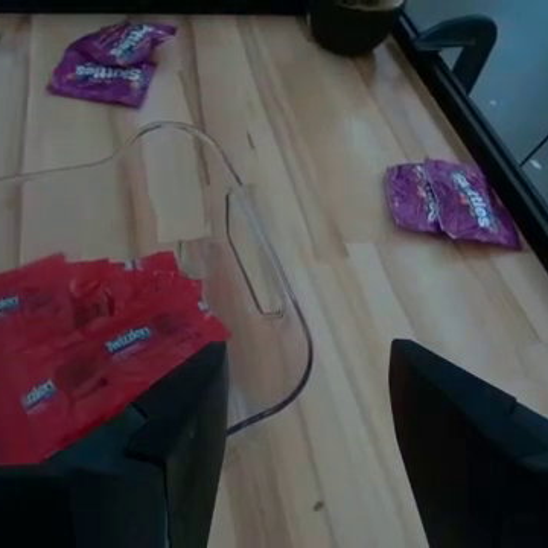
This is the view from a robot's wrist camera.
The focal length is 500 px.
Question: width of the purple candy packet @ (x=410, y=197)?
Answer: 3.9cm

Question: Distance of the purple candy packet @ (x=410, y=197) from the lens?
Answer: 40.0cm

